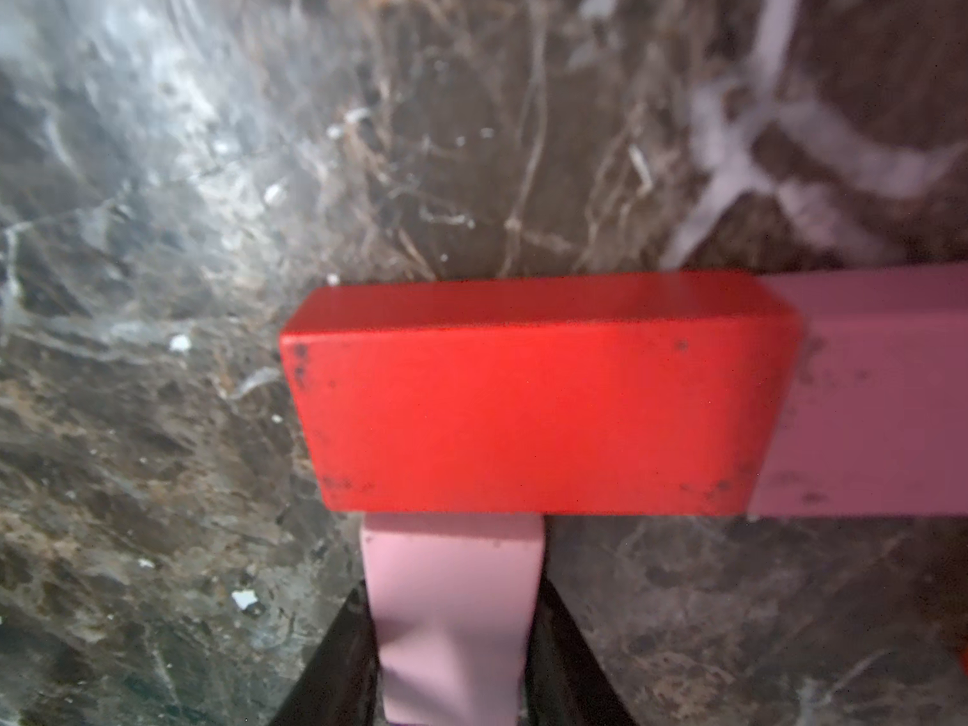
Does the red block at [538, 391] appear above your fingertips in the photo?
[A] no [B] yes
[B]
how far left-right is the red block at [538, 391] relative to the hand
Right: 1.1 centimeters.
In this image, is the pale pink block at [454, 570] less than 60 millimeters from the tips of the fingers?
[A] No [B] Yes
[B]
